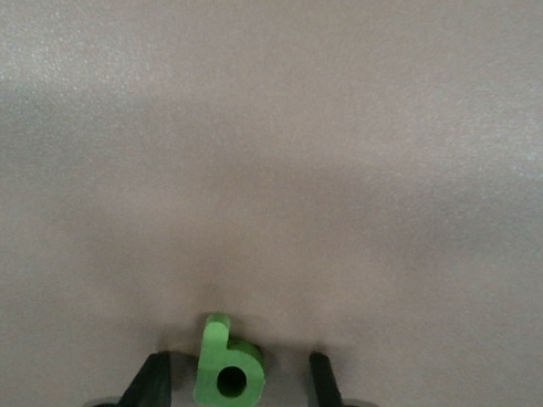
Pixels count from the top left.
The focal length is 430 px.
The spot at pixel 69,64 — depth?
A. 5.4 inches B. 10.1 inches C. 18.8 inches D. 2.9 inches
A
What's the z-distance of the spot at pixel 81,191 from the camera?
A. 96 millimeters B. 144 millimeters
B
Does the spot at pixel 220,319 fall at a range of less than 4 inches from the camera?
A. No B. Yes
A
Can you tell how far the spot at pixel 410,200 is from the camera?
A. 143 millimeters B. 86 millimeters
A
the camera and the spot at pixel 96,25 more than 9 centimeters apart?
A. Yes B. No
A
